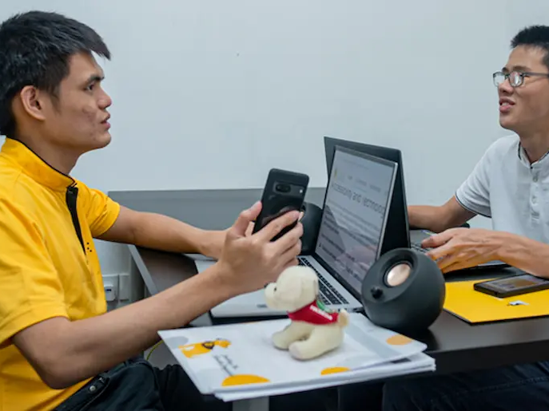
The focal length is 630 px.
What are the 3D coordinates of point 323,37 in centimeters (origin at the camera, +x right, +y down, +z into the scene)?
(20, -69, 256)

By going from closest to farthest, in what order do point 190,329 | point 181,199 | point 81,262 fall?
point 190,329 < point 81,262 < point 181,199

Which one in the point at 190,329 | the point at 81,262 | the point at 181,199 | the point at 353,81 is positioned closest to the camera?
the point at 190,329

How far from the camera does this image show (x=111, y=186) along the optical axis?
243cm

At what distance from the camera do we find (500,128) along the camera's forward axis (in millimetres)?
2845

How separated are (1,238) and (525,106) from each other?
4.10 feet

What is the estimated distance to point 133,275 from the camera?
2004 mm

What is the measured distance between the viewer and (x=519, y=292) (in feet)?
3.62

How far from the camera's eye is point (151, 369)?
1.19 metres

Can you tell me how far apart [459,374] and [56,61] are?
95cm

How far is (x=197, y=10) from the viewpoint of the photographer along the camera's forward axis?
2.41 m

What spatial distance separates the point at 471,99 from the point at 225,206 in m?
1.38

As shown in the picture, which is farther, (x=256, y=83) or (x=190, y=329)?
(x=256, y=83)

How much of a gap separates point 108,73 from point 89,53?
1.23 m

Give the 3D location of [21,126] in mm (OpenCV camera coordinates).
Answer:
(-451, -141, 1132)

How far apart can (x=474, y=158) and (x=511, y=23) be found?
2.04 ft

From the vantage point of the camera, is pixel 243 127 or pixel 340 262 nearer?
pixel 340 262

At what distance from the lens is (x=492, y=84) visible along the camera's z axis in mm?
2811

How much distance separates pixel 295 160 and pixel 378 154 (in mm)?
1518

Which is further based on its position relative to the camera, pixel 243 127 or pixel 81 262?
pixel 243 127

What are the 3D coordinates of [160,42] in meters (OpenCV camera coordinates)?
(-0.43, -0.62, 2.39)

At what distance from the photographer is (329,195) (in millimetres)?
1335

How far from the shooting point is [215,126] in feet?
8.17
